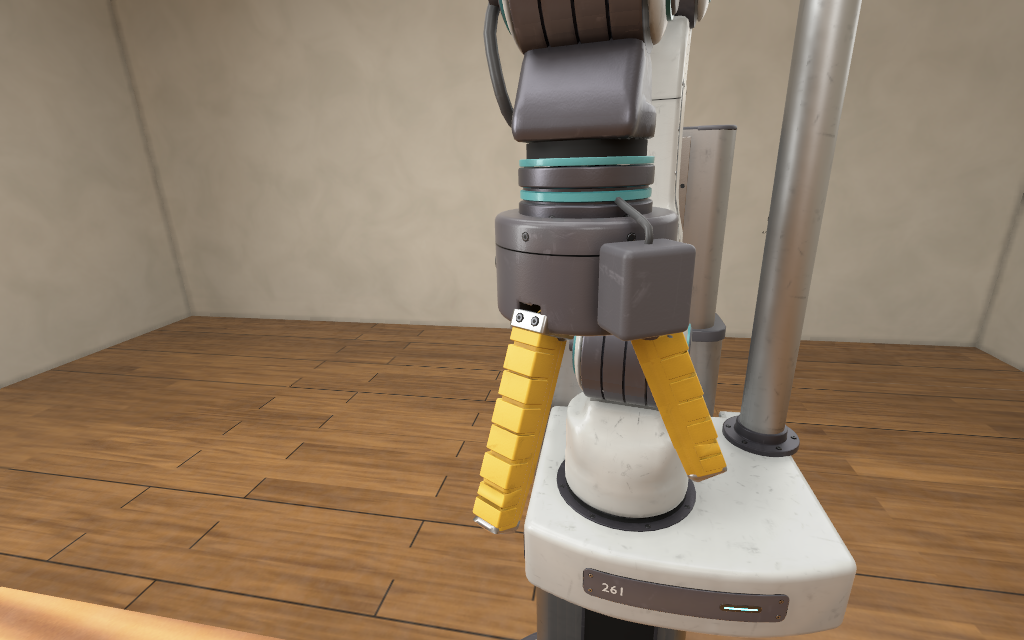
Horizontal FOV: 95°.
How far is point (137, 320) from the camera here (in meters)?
3.732

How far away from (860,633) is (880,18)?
307.6cm

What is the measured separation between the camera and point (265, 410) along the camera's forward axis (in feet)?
8.336

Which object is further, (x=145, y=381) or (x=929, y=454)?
(x=145, y=381)

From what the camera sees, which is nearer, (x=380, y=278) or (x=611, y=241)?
(x=611, y=241)

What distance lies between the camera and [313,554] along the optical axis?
1591mm

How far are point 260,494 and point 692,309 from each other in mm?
1910

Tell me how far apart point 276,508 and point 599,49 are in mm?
2048

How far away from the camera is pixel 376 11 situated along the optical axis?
311.9 centimetres

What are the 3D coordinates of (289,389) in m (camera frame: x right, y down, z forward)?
(-1.308, 0.408, 2.772)

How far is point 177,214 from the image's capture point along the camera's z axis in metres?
3.914

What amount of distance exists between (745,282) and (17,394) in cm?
461.3

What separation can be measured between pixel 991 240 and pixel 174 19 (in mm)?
5626

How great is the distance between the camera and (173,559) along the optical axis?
5.208ft

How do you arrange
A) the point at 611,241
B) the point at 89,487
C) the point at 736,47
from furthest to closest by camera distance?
the point at 736,47, the point at 89,487, the point at 611,241

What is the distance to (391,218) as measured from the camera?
3.563 m

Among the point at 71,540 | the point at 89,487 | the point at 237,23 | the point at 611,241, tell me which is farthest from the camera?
the point at 237,23

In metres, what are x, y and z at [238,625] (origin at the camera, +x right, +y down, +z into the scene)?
(-0.784, 0.875, 1.352)

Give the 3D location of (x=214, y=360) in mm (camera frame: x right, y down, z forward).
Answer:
(-2033, 277, 3223)

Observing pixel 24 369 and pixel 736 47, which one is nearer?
pixel 736 47

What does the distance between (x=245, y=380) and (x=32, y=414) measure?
3.407 feet

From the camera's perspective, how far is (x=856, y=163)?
2.872 meters

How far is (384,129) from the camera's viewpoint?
11.018 feet
